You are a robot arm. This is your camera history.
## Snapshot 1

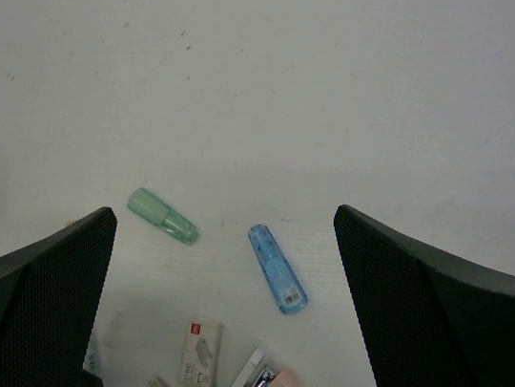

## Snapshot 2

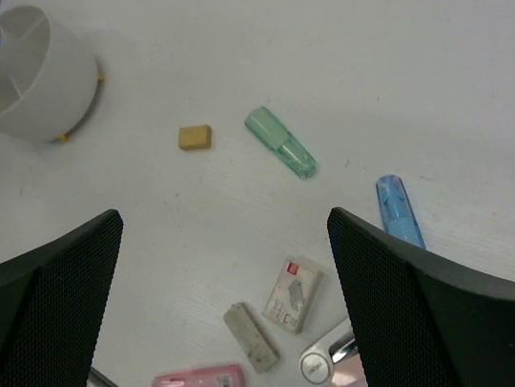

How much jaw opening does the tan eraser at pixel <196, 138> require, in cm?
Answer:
2.4 cm
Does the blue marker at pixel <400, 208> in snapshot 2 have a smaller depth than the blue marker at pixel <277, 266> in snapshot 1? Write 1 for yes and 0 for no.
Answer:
1
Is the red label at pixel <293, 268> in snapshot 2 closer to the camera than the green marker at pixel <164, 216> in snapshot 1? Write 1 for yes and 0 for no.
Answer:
1
